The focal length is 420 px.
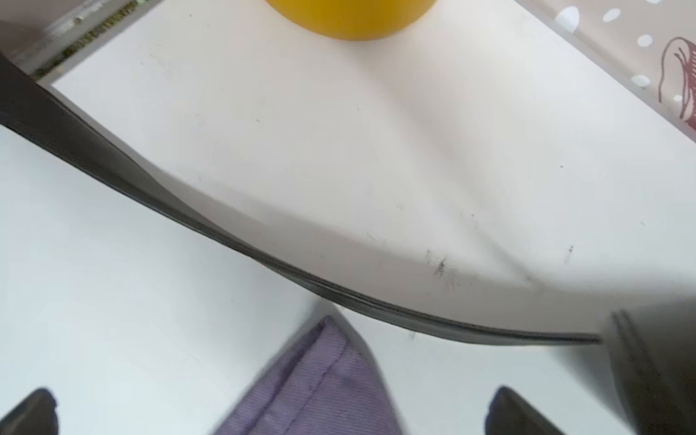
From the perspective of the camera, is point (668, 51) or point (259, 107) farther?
point (668, 51)

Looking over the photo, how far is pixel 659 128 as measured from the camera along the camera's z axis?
36.1cm

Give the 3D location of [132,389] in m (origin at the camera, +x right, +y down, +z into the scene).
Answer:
(-0.101, 0.075, 0.192)

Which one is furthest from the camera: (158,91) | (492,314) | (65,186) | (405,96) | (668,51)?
(668,51)

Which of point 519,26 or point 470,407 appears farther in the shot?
point 519,26

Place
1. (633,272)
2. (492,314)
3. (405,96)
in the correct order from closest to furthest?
(492,314) < (405,96) < (633,272)

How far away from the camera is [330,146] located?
0.860ft

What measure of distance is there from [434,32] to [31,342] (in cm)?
30.8

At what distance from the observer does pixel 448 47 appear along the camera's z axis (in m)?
0.317

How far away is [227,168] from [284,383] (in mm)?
110

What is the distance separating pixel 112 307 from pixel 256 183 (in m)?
0.097

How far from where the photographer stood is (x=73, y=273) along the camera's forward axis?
7.62 inches

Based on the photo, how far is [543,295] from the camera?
28.4cm

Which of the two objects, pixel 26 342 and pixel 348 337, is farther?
pixel 348 337

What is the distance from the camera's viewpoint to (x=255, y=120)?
24.9cm

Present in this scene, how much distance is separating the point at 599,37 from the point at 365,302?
0.309m

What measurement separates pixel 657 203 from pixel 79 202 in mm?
372

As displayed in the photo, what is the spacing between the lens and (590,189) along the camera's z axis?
0.321 meters

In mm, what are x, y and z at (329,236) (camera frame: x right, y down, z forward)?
(-13, 9, 246)

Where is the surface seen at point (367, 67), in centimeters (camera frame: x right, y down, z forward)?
(1.2, -9.6, 28.8)

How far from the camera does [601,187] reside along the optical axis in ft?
1.064

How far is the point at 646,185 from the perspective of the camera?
33.9 centimetres

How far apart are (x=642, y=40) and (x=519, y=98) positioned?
0.437 feet
